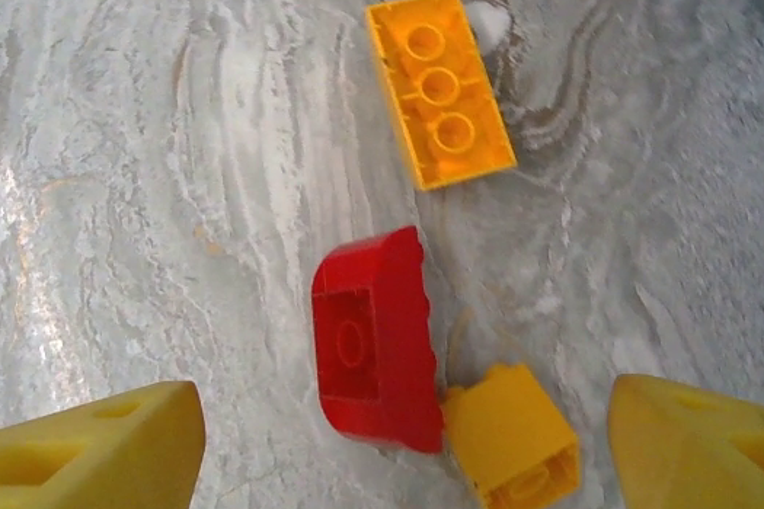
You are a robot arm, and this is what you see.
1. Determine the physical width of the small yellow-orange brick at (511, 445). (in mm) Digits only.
33
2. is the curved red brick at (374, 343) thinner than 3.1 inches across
Yes.
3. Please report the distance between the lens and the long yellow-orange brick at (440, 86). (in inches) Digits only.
7.3
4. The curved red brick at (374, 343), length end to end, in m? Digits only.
0.055
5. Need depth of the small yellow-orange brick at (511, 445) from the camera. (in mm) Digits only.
159
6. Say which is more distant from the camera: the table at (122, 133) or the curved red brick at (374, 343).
table
